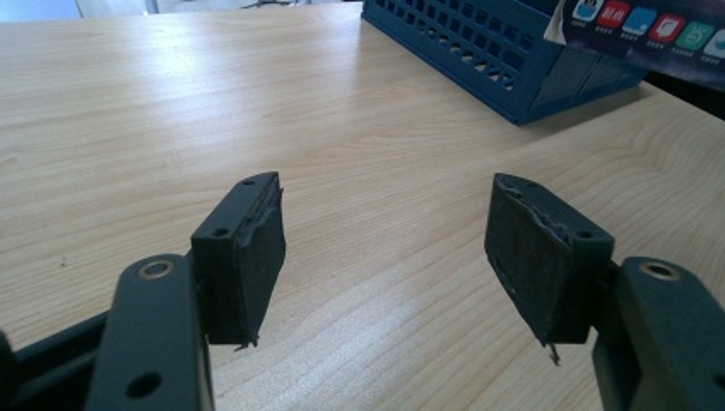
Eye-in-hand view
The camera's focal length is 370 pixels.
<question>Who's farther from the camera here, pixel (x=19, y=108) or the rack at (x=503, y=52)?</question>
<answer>the rack at (x=503, y=52)</answer>
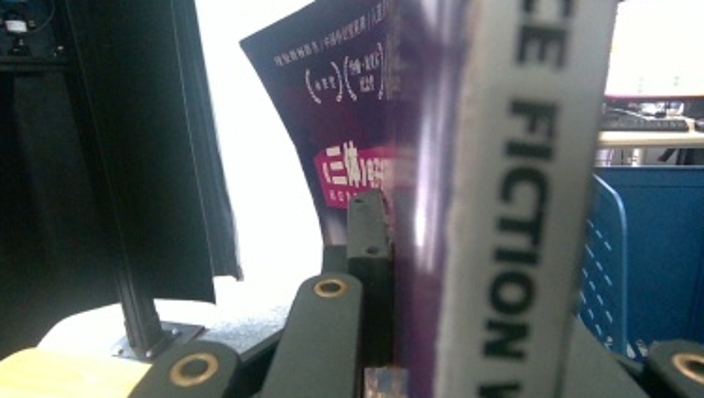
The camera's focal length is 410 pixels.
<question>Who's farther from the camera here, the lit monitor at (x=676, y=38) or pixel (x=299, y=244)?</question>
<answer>pixel (x=299, y=244)</answer>
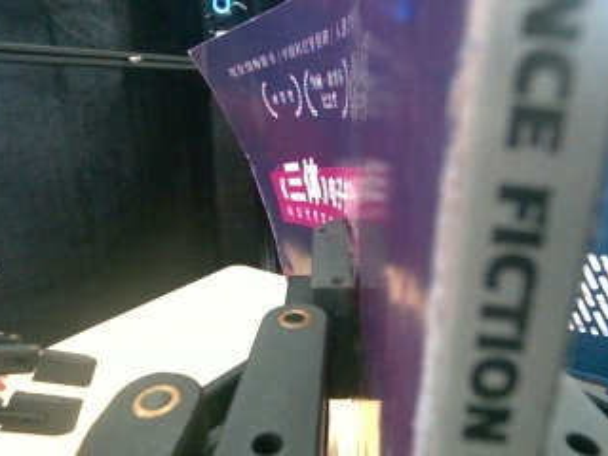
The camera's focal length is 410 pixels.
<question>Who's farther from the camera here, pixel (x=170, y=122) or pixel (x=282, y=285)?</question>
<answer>pixel (x=170, y=122)</answer>
